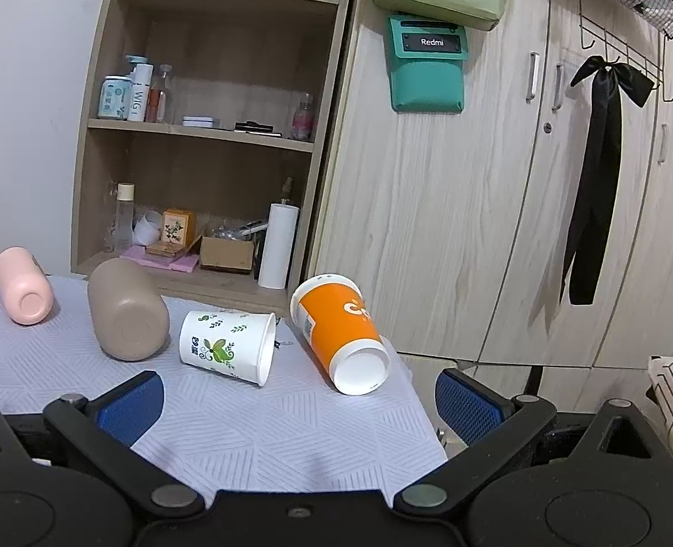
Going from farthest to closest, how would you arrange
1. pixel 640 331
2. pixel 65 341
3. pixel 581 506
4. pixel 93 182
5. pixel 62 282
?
pixel 640 331
pixel 93 182
pixel 62 282
pixel 65 341
pixel 581 506

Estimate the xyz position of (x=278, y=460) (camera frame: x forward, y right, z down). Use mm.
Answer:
(296, -42, 141)

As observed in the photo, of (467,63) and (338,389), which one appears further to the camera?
(467,63)

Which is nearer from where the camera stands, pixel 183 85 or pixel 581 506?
pixel 581 506

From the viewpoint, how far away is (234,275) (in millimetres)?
930

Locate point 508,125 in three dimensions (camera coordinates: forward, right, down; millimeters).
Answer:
(734, 334, -281)

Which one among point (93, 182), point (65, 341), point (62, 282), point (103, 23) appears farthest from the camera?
point (93, 182)

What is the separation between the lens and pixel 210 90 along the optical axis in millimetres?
966

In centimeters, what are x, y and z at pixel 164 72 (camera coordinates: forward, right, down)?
(88.7, -40.8, -49.2)

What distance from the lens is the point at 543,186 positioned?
0.777 meters

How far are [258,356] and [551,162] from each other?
715mm

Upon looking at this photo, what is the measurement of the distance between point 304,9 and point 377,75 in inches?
9.68

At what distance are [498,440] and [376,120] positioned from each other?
2.316 ft

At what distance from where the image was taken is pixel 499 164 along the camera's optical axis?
0.755 meters

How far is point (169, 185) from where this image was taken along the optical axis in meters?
1.020

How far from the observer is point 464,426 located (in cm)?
11.3

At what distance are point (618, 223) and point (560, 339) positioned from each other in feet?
1.016

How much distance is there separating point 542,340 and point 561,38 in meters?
0.662

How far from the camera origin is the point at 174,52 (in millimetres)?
921

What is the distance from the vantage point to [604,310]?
2.950 ft

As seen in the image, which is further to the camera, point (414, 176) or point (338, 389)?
point (414, 176)

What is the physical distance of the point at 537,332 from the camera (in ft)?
2.873

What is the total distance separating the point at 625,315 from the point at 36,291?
3.984ft
